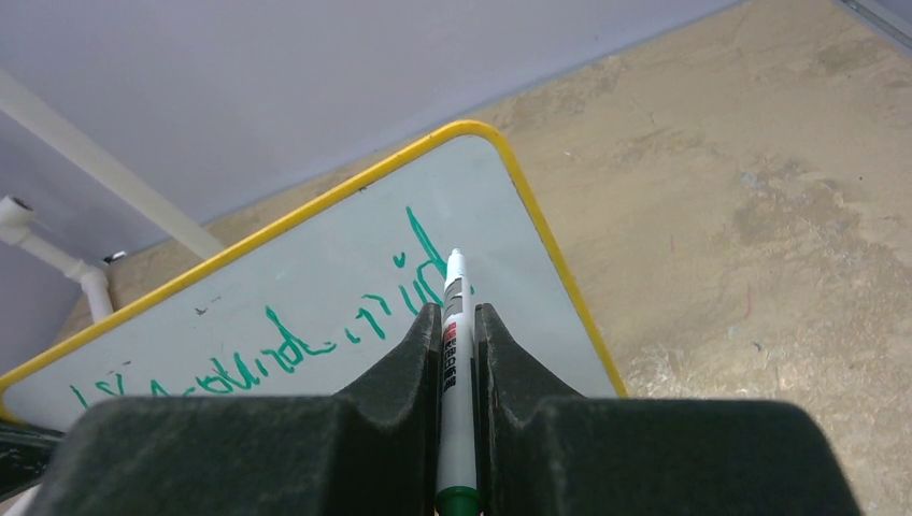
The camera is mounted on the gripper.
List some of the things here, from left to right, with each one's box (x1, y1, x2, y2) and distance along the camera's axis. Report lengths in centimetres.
- white pipe: [0, 69, 224, 259]; 36.7 cm
- whiteboard with yellow frame: [0, 120, 624, 431]; 22.9 cm
- white pipe: [0, 197, 113, 322]; 64.5 cm

